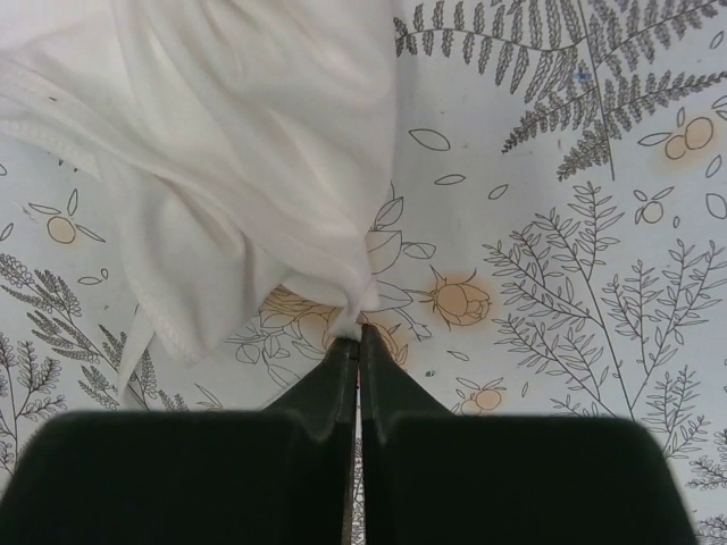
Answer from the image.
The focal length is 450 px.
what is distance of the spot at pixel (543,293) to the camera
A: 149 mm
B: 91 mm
A
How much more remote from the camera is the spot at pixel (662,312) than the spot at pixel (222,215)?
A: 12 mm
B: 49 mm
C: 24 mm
C
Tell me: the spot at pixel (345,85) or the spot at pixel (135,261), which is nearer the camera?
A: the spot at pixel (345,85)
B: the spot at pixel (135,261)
A
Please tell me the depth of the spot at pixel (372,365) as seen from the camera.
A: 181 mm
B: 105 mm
B
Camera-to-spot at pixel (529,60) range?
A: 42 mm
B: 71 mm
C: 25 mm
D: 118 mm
D
